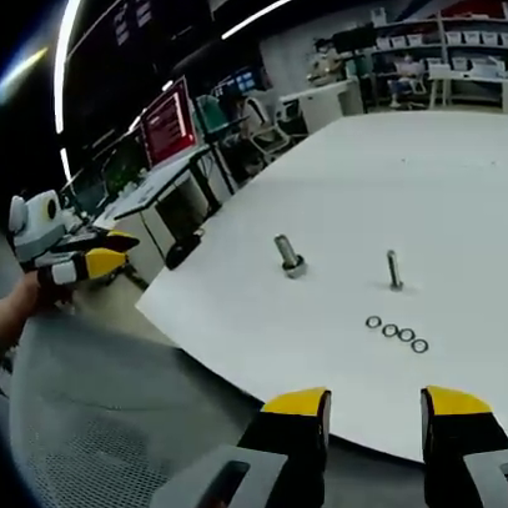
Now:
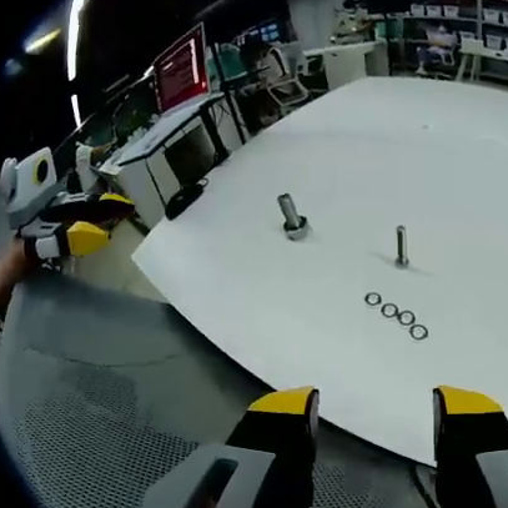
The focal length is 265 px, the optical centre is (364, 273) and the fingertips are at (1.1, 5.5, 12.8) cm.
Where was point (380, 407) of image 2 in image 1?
[389, 420]
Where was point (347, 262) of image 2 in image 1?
[345, 292]
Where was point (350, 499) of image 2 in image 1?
out of view
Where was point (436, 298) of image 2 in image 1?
[432, 313]
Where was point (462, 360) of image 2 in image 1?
[463, 365]
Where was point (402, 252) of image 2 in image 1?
[395, 276]
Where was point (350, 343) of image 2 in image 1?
[355, 365]
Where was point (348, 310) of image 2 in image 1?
[351, 335]
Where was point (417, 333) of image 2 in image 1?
[419, 348]
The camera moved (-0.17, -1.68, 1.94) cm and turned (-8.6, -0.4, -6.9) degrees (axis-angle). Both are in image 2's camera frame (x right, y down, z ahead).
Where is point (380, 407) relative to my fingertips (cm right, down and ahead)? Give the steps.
In image 1: (389, 420)
Lens distortion: too large to triangulate
Depth by eye ≈ 22.0 cm
Right of the camera ≈ 1.4 cm
Down from the camera ≈ 12.3 cm
From the fingertips = (right, down, depth) - fingertips = (1.4, 12.3, 22.0) - (1.1, 5.5, 12.8) = (0.3, 6.8, 9.2) cm
Between the fingers? no
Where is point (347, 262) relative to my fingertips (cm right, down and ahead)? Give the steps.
In image 1: (345, 292)
Lens distortion: small
Corrected for the turn = (345, 292) rotated by (8.6, 0.4, 6.9) degrees = (347, 250)
Parallax in y = 250 - 262 = -12 px
Pixels from centre = 250 - 273 = -23 px
Depth = (focal length * move down - pixels from centre * move ahead) / parallax = (265 * (-1.68) - (-23) * 1.94) / (-12) = (-445.2 - (-44.62)) / (-12) = -400.58 / (-12) = 33.4 cm
Right of the camera = (x - centre x) * depth / focal length = (347 - 364) * 33.4 / 265 = -2.1 cm
Down from the camera = (y - centre y) * depth / focal length = (262 - 273) * 33.4 / 265 = -1.4 cm
From the fingertips = (right, down, depth) - fingertips = (-2.1, -1.4, 33.4) - (1.1, 5.5, 12.8) = (-3.2, -6.9, 20.6) cm
Between the fingers? no
